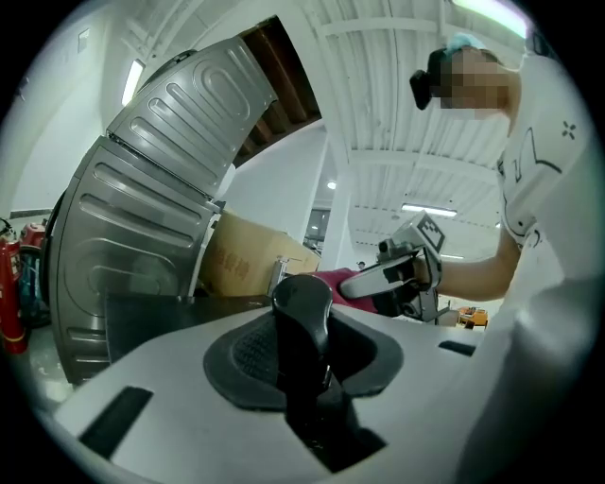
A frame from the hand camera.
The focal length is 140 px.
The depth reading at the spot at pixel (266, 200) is 5 ft.
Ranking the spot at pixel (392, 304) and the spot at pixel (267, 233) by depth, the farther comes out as the spot at pixel (267, 233).
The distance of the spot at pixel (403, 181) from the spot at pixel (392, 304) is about 10 ft.
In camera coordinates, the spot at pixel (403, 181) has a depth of 7 ft.
